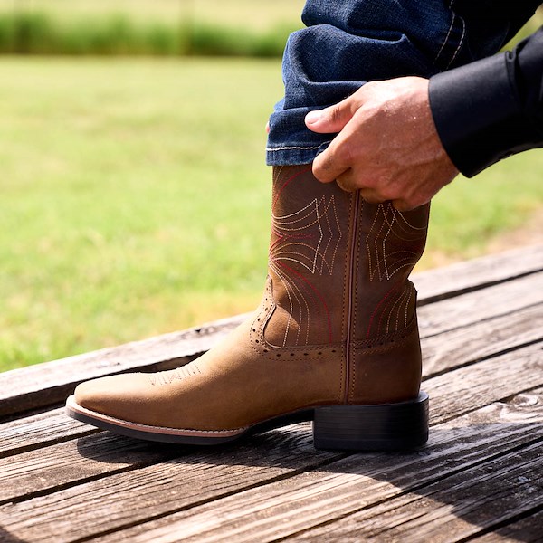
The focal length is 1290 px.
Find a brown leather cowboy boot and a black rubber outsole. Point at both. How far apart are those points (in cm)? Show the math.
Brown leather cowboy boot: pixel (300, 338), depth: about 110.4 cm
Black rubber outsole: pixel (324, 427), depth: about 111.0 cm
Gap in the image plane: about 7.9 cm
Depth gap = 111.0 - 110.4 = 0.6 cm
Distance = sqrt(gap in the image plane^2 + depth gap^2) = sqrt(7.9^2 + 0.6^2) = 7.9 cm
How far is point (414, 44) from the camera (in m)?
1.035
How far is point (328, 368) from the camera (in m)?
1.102
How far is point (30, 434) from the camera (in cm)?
115.5
